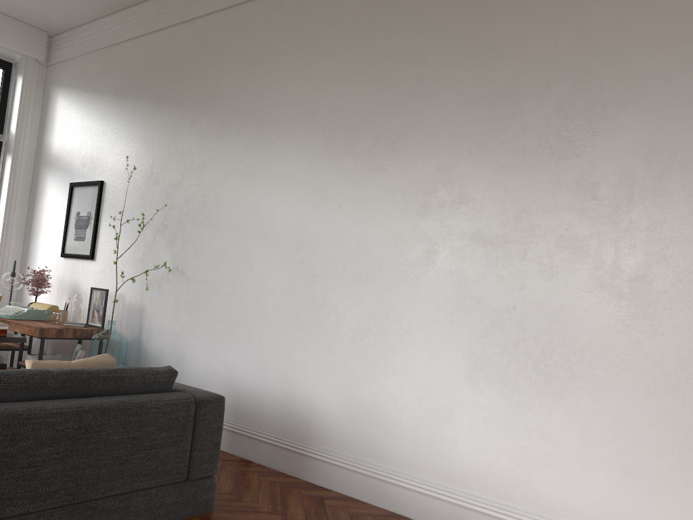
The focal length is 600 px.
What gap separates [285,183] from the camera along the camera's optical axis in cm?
455

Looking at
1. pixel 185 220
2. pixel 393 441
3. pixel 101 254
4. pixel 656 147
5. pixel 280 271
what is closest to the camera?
pixel 656 147

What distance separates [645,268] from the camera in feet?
9.73

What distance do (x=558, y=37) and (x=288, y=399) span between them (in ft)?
9.51

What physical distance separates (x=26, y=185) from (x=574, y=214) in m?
6.36

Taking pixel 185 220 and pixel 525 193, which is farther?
pixel 185 220

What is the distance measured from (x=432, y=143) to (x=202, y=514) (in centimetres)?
257

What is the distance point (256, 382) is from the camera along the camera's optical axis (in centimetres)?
452

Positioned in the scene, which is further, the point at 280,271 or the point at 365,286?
the point at 280,271

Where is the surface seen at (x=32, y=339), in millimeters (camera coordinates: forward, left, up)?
(6343, 3323, -702)

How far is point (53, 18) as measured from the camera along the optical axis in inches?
261

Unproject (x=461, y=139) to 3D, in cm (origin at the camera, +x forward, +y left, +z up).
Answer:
(367, -70, 82)

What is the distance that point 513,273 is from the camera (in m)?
3.38

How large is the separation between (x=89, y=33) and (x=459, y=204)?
510 cm

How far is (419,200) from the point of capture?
12.5ft

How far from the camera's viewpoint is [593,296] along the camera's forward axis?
10.2ft

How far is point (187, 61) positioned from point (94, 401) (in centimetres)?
368

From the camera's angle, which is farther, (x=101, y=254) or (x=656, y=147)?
(x=101, y=254)

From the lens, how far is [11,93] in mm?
7132

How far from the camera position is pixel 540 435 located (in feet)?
10.5

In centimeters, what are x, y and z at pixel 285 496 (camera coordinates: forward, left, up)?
(372, 38, -139)

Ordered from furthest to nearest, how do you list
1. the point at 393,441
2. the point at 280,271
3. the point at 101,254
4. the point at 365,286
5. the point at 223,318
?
1. the point at 101,254
2. the point at 223,318
3. the point at 280,271
4. the point at 365,286
5. the point at 393,441

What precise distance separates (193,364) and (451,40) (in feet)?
10.4
